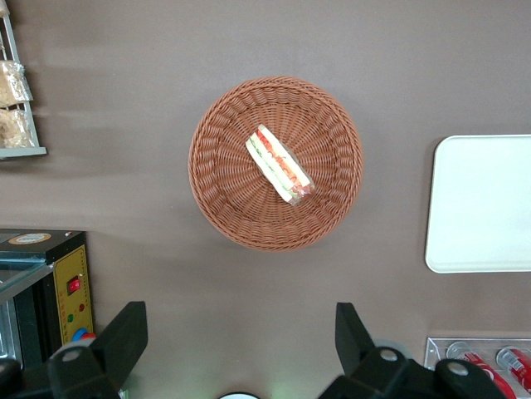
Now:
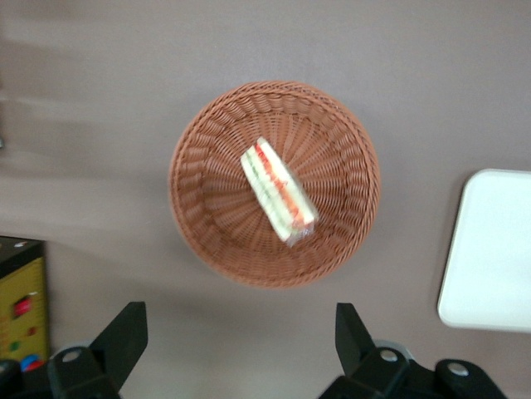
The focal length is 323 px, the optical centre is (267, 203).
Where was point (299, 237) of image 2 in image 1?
[299, 198]
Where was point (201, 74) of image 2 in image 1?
[207, 78]
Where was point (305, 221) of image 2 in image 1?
[303, 185]
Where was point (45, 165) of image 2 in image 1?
[83, 165]
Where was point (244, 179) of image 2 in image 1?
[250, 161]
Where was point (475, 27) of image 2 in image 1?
[428, 19]
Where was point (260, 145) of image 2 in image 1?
[261, 131]
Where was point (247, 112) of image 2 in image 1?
[248, 105]
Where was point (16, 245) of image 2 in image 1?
[65, 234]
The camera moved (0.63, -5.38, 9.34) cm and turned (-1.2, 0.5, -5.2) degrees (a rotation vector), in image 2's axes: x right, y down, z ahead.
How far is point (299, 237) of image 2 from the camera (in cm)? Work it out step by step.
In image 1: (299, 198)
Lens distortion: small
Without the rotation = (299, 198) rotated by (1.2, -0.5, 5.2) degrees = (297, 194)
Shift in y = 194 - 237 = -43 px
Pixels from centre = 194 - 203 = -9 px
Depth = (focal length * move down - pixels from centre * move ahead) / shift = (323 * (-5.38) - (-9) * 9.34) / (-43) = (-1737.74 - (-84.06)) / (-43) = -1653.68 / (-43) = 38.5 cm
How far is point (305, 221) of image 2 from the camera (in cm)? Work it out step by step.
In image 1: (303, 185)
Lens distortion: small
Without the rotation = (303, 185) rotated by (1.2, -0.5, 5.2) degrees = (302, 181)
Shift in y = 181 - 221 = -40 px
Pixels from centre = 181 - 203 = -22 px
Depth = (focal length * move down - pixels from centre * move ahead) / shift = (323 * (-5.38) - (-22) * 9.34) / (-40) = (-1737.74 - (-205.48)) / (-40) = -1532.26 / (-40) = 38.3 cm
